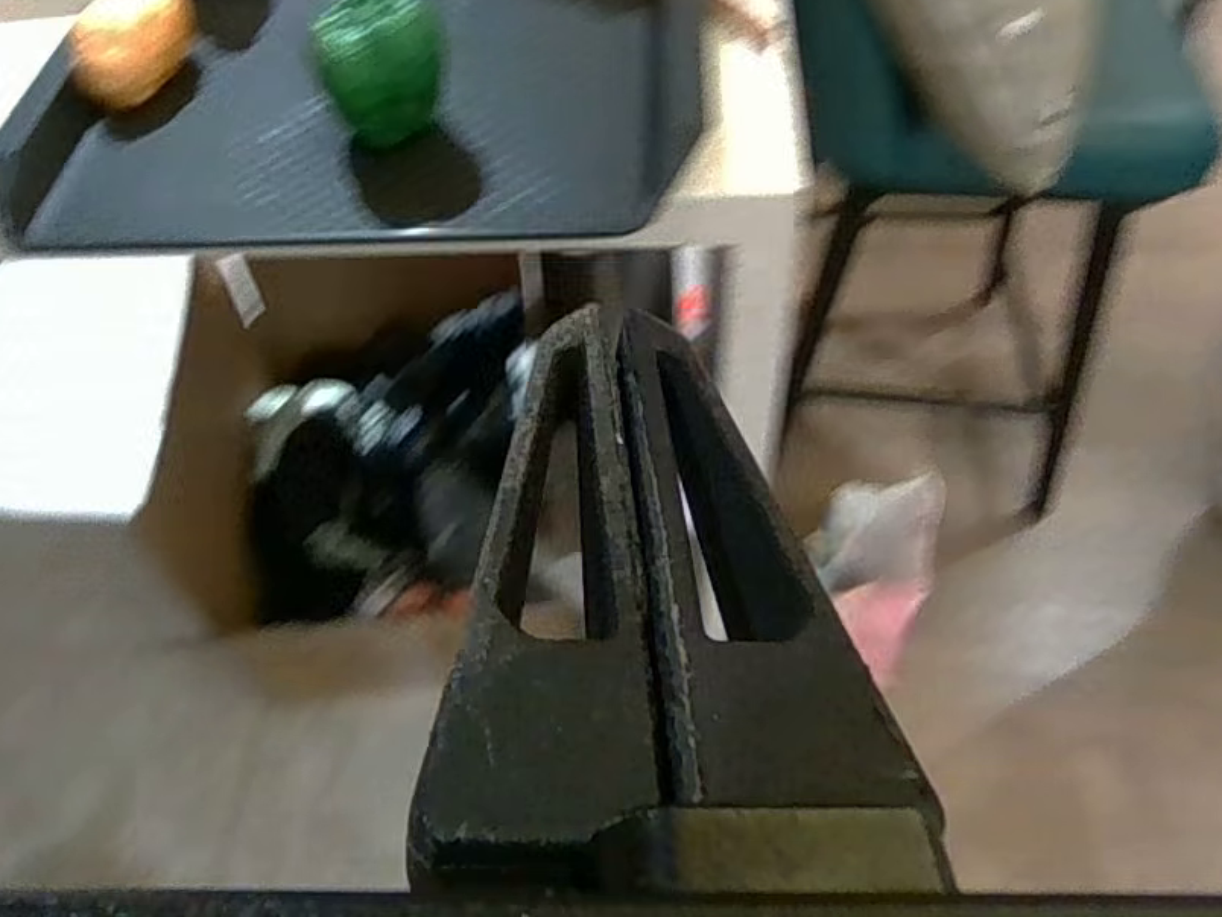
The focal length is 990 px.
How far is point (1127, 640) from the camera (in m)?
1.137
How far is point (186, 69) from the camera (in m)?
0.659
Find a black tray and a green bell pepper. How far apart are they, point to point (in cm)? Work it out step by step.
Black tray: at (528, 158), depth ≈ 55.5 cm
Green bell pepper: at (379, 55), depth ≈ 52.6 cm
Gap across the image ≈ 9.3 cm
Depth gap = 55.5 - 52.6 = 2.9 cm
Distance = √(gap across the image² + depth gap²) = √(9.3² + 2.9²) = 9.7 cm
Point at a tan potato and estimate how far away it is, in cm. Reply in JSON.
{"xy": [131, 38], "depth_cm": 61.7}
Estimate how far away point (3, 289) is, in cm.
180.6
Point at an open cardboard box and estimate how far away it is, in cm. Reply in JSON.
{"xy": [344, 461], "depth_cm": 123.8}
